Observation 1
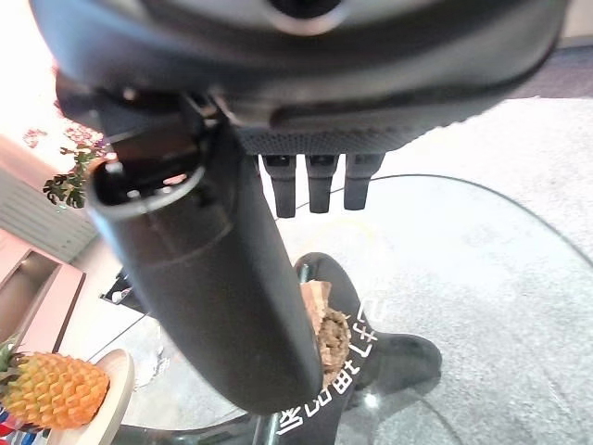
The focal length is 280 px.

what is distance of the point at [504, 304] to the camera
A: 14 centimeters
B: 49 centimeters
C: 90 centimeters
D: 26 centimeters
B
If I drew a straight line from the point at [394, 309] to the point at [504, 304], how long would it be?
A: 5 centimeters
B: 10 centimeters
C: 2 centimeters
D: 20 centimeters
D
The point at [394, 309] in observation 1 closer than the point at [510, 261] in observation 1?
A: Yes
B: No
B
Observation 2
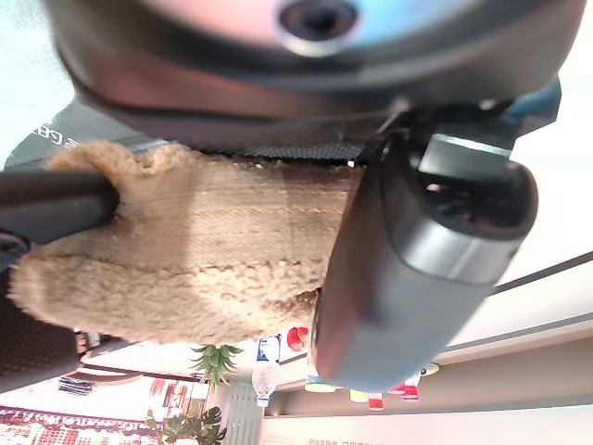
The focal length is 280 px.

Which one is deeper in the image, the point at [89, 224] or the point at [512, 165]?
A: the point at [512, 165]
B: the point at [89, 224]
B
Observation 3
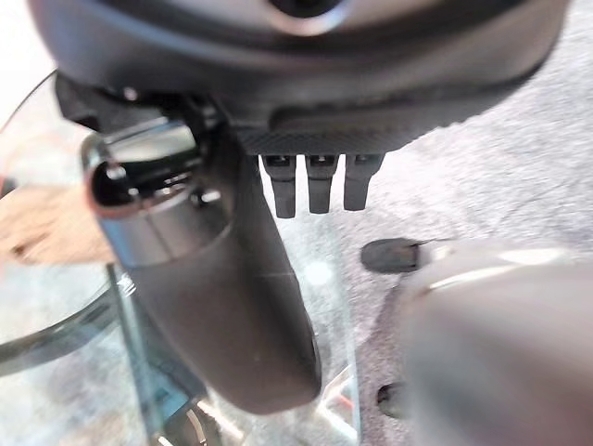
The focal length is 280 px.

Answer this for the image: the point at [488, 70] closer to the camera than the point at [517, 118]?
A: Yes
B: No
A
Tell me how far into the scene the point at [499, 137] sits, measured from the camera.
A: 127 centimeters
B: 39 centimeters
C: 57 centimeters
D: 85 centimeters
C
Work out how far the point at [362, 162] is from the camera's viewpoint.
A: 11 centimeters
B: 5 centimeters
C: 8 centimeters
A
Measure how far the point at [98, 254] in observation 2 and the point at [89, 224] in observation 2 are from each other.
1 centimeter
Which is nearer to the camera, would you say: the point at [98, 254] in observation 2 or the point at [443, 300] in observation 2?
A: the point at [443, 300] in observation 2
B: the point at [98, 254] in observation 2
A
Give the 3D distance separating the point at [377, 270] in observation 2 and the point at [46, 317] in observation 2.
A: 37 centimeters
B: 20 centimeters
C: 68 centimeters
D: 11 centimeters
D
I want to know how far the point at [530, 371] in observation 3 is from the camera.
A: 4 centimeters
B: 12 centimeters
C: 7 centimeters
B
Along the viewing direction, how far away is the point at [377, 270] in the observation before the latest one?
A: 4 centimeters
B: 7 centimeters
B
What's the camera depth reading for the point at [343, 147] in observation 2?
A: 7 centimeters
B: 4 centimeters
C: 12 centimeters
A
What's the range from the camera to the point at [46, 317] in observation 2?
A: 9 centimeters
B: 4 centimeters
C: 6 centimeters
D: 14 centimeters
A
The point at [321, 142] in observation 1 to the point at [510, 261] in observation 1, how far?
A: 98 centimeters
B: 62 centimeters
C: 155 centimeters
B
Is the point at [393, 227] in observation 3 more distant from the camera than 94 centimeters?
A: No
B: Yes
A
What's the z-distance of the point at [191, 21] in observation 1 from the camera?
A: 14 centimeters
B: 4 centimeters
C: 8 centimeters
B
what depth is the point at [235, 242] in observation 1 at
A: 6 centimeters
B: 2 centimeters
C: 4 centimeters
A
